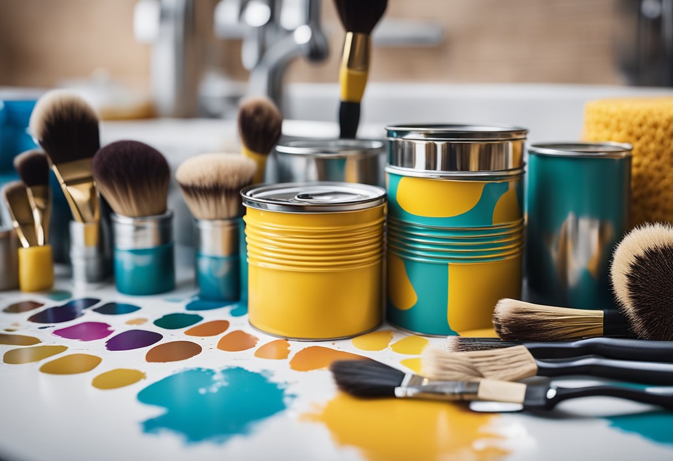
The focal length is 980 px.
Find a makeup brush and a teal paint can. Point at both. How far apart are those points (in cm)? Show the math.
Makeup brush: pixel (138, 215), depth ~ 67.7 cm
Teal paint can: pixel (575, 220), depth ~ 61.0 cm
Gap in the image plane ~ 28.5 cm
Depth gap = 67.7 - 61.0 = 6.7 cm
Straight-line distance = sqrt(gap in the image plane**2 + depth gap**2) = sqrt(28.5**2 + 6.7**2) = 29.3 cm
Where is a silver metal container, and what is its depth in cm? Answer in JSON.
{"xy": [327, 161], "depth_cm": 66.0}
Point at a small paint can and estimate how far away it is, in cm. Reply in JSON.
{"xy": [452, 226], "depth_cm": 59.3}
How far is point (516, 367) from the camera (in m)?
0.532
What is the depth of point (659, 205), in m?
0.628
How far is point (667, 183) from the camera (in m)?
0.621
